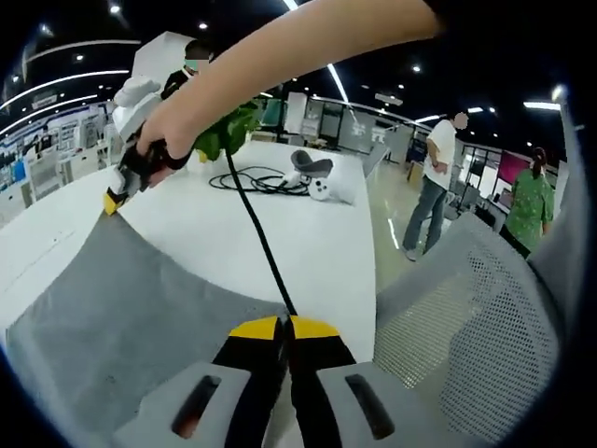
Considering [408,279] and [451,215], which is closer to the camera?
[408,279]

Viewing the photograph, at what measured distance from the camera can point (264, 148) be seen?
50.31 inches

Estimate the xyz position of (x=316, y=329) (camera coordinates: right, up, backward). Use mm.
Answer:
(12, -52, -91)

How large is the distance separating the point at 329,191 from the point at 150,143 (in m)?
0.45

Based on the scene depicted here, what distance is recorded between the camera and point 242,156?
3.136 ft

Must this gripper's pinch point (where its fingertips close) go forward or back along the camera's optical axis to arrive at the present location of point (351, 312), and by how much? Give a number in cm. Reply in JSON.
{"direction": "forward", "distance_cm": 10.3}

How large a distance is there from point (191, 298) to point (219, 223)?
0.604 ft

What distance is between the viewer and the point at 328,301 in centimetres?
23.9

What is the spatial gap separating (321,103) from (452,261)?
22.314ft

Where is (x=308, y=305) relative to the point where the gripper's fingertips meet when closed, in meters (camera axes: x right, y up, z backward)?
(0.022, -0.045, -0.104)

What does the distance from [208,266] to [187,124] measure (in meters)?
0.19

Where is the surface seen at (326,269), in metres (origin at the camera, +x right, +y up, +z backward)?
(0.053, -0.064, -0.296)

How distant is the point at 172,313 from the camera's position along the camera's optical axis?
17.7cm

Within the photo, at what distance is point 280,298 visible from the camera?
233mm

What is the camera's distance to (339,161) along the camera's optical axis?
125.3cm

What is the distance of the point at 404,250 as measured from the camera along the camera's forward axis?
2.06m

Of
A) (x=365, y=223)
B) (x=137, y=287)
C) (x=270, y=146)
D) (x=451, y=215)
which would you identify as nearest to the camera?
(x=137, y=287)

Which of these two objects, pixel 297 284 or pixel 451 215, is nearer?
pixel 297 284

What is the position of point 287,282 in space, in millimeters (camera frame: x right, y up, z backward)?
(-6, -74, -260)

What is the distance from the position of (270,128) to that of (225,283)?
1843mm

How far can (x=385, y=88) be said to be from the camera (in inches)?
167.80

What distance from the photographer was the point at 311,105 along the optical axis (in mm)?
5634

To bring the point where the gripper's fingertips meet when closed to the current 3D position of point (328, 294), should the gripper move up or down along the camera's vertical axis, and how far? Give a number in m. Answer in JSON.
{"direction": "down", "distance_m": 0.038}

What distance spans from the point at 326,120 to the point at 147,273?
6805 millimetres

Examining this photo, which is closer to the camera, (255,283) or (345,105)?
(255,283)

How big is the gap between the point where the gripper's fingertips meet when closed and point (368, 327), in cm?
14.5

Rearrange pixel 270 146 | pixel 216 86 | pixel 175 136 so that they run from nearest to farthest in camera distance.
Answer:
pixel 216 86, pixel 175 136, pixel 270 146
